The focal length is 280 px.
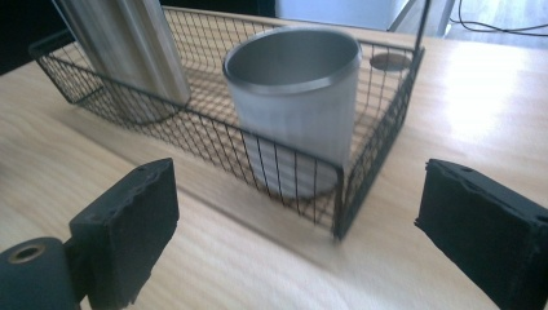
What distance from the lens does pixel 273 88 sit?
15.8 centimetres

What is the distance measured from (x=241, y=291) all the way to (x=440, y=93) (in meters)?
0.278

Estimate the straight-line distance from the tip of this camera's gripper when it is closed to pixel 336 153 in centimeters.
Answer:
9.3

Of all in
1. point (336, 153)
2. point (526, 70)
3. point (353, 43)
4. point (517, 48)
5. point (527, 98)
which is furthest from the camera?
point (517, 48)

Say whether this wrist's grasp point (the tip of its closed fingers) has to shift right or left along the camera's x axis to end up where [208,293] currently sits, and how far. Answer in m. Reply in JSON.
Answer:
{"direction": "left", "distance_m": 0.051}

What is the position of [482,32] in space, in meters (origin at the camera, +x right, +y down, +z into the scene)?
(1.267, -0.738, 1.689)

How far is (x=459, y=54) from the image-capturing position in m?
0.349

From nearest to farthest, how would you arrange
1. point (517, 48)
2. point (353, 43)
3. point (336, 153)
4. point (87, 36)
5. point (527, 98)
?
point (353, 43), point (336, 153), point (87, 36), point (527, 98), point (517, 48)

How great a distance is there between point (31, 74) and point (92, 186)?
335mm

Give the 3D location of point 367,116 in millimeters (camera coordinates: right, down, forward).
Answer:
(96, -38, 285)

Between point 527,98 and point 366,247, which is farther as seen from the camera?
point 527,98

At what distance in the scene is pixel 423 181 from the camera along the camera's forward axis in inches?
8.82

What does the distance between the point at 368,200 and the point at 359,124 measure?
9.0 cm

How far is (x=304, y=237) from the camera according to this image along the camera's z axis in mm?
203

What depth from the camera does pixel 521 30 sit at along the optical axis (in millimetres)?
1664

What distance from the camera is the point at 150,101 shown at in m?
0.299

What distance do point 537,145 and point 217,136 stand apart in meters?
0.285

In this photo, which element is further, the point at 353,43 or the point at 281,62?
the point at 281,62

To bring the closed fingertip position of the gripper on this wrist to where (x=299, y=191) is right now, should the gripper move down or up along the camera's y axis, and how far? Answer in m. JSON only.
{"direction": "down", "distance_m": 0.022}

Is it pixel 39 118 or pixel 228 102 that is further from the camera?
pixel 39 118

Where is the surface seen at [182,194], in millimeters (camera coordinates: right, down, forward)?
(-78, 34, 243)

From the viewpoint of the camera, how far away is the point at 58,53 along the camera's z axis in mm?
505

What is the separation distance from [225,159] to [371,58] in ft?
0.779

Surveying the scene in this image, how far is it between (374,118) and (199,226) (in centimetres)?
19.5

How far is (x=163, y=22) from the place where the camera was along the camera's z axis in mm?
280

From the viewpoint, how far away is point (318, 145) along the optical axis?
18.4 cm

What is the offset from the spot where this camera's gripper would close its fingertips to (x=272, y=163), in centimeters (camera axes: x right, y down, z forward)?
(-1.0, 0.0, 8.8)
